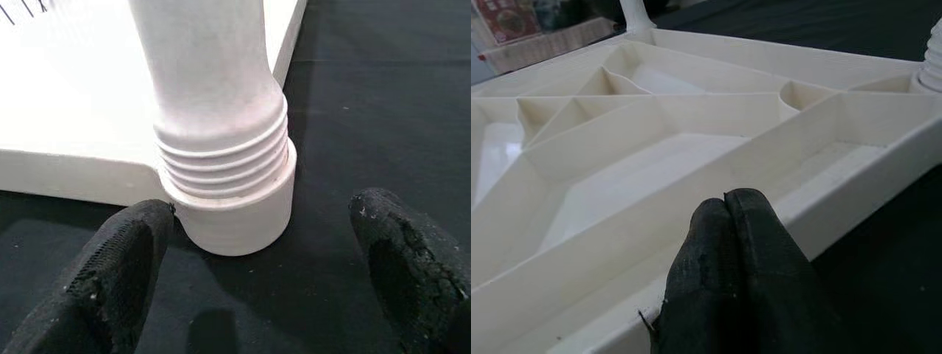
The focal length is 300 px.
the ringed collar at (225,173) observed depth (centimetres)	9.5
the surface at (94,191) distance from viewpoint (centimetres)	14.6
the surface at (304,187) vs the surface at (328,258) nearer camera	surface at (328,258)
